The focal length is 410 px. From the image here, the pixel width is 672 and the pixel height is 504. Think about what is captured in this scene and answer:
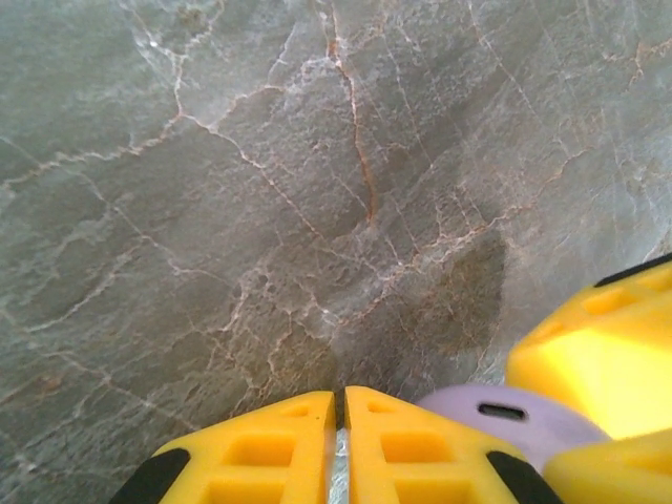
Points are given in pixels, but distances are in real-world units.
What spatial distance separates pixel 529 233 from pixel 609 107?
0.05m

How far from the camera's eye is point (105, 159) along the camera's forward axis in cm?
6.5

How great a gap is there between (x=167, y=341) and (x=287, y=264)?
0.03 metres

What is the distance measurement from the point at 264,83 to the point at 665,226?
16.1 cm

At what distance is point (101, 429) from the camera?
7.1 cm

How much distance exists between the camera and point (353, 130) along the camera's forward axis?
0.279 feet

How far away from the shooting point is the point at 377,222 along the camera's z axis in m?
0.09

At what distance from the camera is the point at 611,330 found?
3.39 inches

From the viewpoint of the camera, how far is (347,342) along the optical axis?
0.304 feet

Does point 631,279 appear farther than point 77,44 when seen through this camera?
Yes

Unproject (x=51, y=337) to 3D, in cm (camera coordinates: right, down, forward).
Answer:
(-4.4, 1.3, 6.5)

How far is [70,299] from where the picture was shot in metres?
0.07

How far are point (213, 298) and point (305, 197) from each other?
2.6 centimetres

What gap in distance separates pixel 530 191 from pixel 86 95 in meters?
0.11

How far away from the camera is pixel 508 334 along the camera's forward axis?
0.12 m

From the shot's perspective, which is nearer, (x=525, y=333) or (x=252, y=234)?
(x=252, y=234)

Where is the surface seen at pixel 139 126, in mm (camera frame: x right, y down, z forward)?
(-31, -20, 66)

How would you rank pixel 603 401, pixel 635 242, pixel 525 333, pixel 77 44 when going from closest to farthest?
pixel 77 44 < pixel 603 401 < pixel 525 333 < pixel 635 242

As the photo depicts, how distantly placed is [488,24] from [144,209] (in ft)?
0.29

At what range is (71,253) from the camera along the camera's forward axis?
65 millimetres

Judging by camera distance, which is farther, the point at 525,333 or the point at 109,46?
the point at 525,333

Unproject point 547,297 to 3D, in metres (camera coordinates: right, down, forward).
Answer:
(0.066, 0.014, 0.126)

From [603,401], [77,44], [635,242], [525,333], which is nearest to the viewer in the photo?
[77,44]
